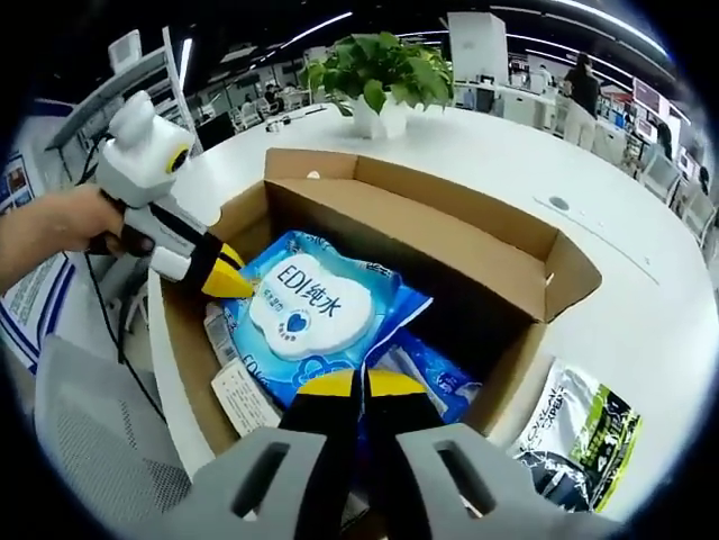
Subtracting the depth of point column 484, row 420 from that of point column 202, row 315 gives 132 millimetres.
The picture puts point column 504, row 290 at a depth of 109 millimetres.
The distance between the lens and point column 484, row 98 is 3070 millimetres.
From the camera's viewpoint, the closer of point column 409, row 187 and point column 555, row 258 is point column 555, row 258.
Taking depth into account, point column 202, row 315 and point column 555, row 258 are 345 millimetres apart.
